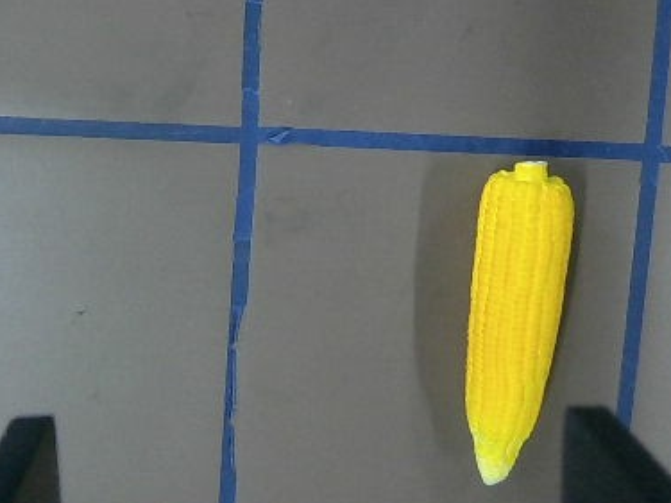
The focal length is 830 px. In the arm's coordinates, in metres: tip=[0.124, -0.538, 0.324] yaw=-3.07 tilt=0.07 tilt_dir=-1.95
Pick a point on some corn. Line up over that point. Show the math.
Corn: at (523, 237)
Going straight down, the gripper lands at: (252, 209)
Error right in the image ≈ 0.143 m
Error up in the image ≈ -0.012 m
Image right, in the arm's axes = (cos(yaw), sin(yaw)) = (cos(-3.07), sin(-3.07)) = (-0.997, -0.072)
Image up, in the arm's axes = (-sin(yaw), cos(yaw)) = (0.072, -0.997)
Move = error right × image right + error up × image up = 0.143 × (-0.997, -0.072) + (-0.012) × (0.072, -0.997) = (-0.143, 0.002) m
New position = tip + move = (0.124, -0.538) + (-0.143, 0.002) = (-0.019, -0.536) m
Length of the move = √((-0.143)² + 0.002²) = 0.143 m
Lined up before moving (within 0.02 m)? 0.143 ≥ 0.02, so no
